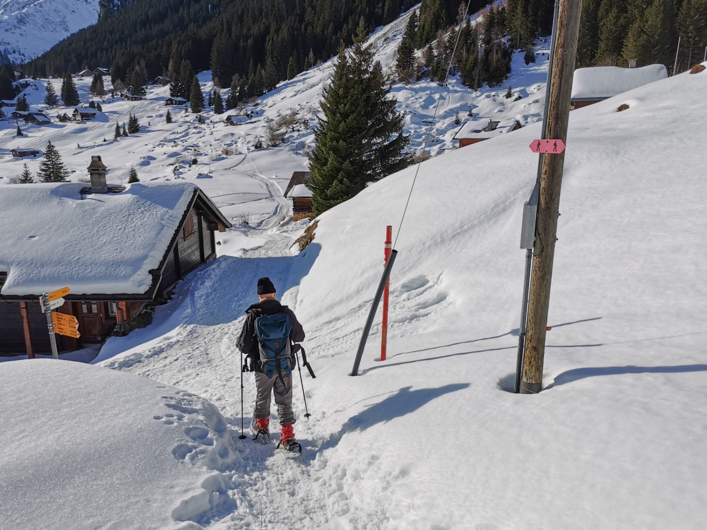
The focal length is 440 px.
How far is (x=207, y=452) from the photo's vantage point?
176 inches

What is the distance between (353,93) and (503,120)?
44321mm

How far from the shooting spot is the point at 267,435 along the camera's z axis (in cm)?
529

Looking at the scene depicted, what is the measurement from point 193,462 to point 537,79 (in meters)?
83.3

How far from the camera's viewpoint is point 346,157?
2302 cm

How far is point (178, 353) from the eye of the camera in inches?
411

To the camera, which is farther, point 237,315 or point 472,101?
point 472,101

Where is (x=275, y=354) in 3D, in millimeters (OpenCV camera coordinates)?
(-904, 1045, 5090)

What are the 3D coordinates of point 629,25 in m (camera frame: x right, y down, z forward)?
(42.24, -36.59, 66.69)

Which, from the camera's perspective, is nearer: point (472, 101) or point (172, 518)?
point (172, 518)

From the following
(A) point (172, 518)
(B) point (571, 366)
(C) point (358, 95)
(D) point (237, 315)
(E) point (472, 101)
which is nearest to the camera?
(A) point (172, 518)

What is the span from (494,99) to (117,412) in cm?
7621

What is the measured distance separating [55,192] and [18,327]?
5313 millimetres

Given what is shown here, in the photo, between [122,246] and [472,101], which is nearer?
[122,246]

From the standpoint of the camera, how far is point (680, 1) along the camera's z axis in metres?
64.1

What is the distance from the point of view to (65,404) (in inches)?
182

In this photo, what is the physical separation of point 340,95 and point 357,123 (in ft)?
5.90

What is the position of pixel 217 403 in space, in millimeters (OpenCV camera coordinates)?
(-2129, 2177, 6832)

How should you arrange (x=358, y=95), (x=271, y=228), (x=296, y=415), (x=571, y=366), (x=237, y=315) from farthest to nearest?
(x=271, y=228) > (x=358, y=95) > (x=237, y=315) > (x=296, y=415) > (x=571, y=366)

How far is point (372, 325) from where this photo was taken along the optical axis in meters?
8.68

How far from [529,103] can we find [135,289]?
6635cm

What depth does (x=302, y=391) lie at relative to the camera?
240 inches

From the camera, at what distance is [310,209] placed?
40.8 meters
